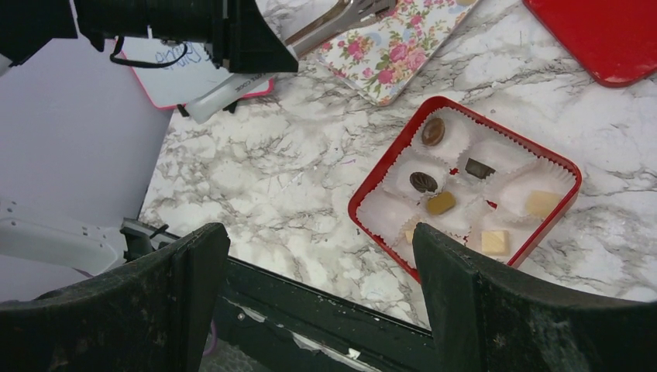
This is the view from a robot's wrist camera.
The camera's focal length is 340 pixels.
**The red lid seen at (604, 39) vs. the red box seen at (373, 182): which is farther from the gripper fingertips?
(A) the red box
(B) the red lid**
B

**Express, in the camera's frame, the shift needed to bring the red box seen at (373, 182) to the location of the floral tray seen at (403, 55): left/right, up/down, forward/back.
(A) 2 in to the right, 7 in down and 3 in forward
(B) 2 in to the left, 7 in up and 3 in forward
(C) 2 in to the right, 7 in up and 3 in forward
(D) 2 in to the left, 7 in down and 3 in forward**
C

